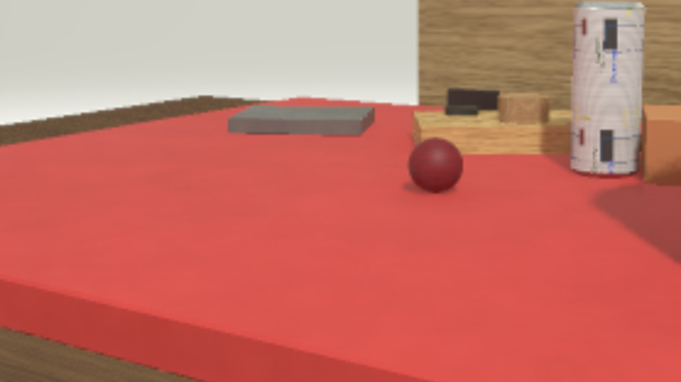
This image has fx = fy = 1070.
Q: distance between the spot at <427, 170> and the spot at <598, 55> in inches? 7
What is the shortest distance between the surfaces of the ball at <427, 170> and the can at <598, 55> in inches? 4
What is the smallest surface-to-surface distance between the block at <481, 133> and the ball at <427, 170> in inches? 5
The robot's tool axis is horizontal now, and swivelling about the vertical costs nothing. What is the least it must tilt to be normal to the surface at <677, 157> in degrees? 0
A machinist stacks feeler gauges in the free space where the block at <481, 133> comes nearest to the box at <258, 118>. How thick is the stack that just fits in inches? 2
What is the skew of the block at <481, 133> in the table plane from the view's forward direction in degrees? 90
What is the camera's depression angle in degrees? 12
